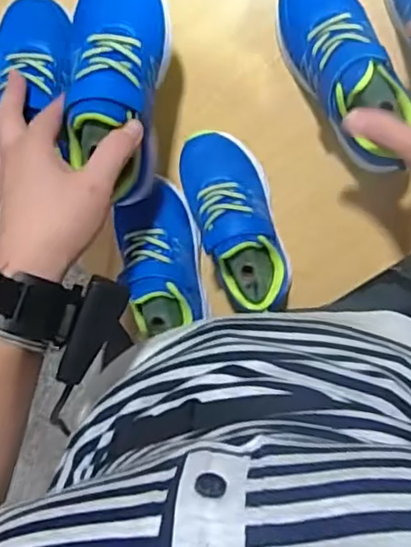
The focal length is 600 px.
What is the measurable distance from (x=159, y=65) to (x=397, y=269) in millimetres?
297

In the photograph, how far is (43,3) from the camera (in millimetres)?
506

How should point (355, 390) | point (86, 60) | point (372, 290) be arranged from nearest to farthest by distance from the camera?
point (355, 390) → point (86, 60) → point (372, 290)

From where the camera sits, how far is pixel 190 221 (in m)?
0.541

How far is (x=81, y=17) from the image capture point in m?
0.454

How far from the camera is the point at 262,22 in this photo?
0.519 metres

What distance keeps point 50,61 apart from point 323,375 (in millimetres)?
334

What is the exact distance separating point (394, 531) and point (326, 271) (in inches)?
14.47

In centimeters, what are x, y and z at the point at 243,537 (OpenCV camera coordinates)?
(1.4, 8.7, 21.8)

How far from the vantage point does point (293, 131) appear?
53.2 cm

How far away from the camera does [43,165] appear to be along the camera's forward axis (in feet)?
1.319

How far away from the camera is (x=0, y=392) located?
0.382 metres

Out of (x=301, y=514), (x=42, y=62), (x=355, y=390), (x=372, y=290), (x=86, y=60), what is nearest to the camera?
(x=301, y=514)

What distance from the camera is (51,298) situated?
399mm

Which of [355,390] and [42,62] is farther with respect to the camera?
[42,62]

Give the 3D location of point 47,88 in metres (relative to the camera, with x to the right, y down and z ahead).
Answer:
(-0.128, -0.151, 0.485)

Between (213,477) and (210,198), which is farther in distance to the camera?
(210,198)

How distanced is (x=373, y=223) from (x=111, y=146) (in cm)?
25.8

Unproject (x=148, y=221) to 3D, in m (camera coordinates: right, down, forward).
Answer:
(-0.049, -0.048, 0.529)

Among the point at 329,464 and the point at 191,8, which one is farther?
the point at 191,8

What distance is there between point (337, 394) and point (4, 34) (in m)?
0.401

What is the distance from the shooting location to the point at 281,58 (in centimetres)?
52.1
